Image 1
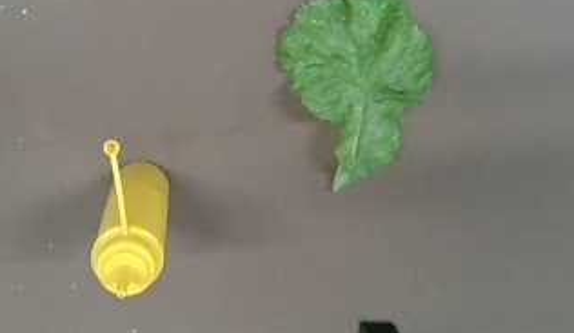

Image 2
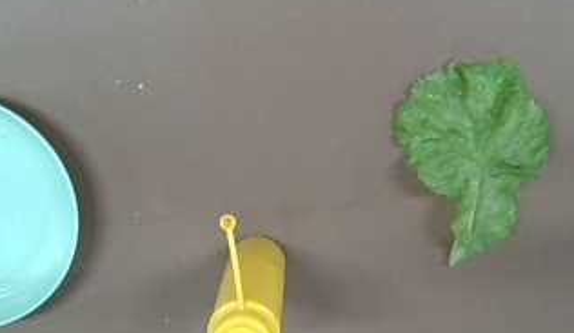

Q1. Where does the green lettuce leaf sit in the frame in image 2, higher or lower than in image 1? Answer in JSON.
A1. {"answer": "lower"}

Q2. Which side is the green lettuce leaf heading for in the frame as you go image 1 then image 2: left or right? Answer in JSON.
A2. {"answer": "right"}

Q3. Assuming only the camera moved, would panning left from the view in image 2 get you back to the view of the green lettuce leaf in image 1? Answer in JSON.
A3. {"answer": "no"}

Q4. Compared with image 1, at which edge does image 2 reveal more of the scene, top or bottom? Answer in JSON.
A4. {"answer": "top"}

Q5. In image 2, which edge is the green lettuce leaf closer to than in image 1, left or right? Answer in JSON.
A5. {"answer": "right"}

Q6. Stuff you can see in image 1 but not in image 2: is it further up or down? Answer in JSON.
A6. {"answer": "down"}

